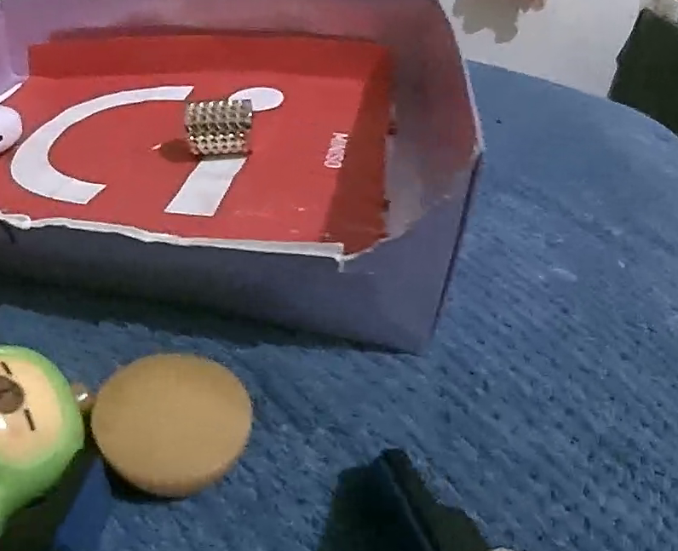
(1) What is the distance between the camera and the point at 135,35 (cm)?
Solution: approximately 30.6 cm
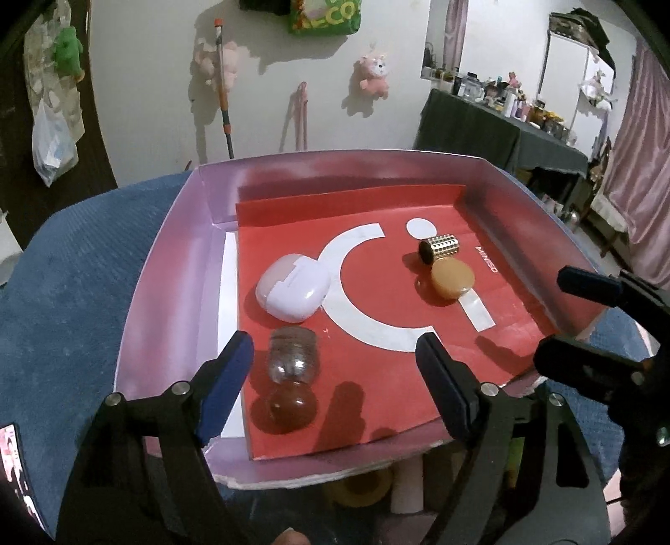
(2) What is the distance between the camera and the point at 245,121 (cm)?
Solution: approximately 108.2 cm
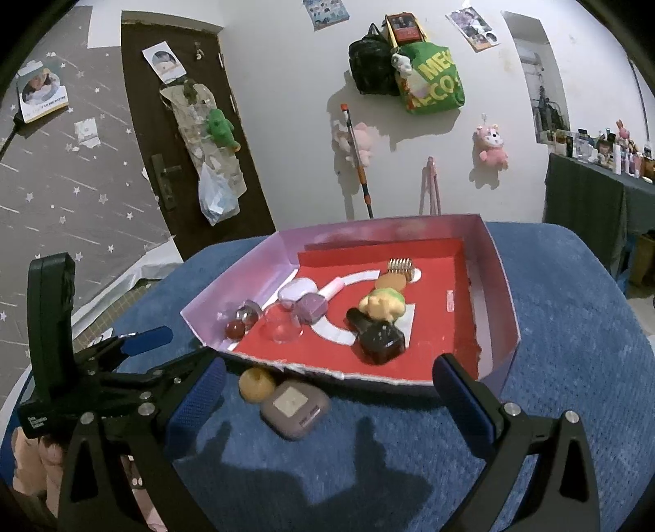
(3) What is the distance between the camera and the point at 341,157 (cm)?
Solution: approximately 131.2 cm
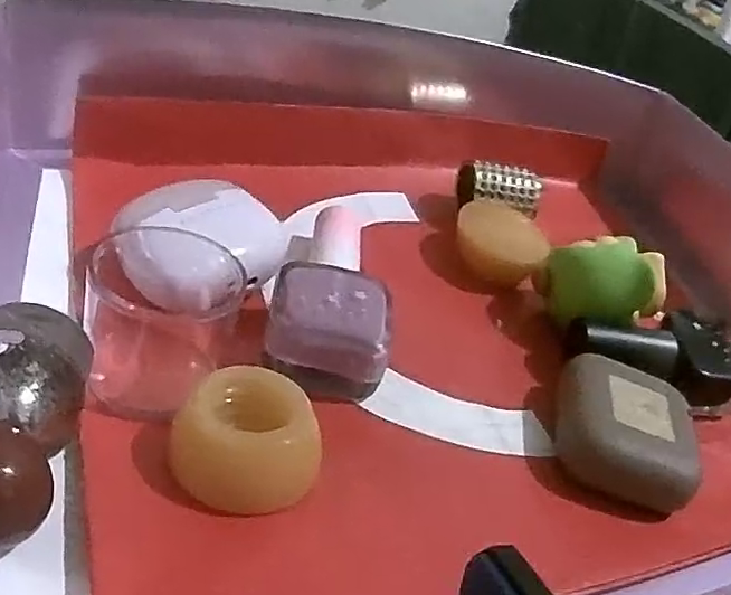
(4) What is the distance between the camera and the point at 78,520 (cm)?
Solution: approximately 13.6 cm
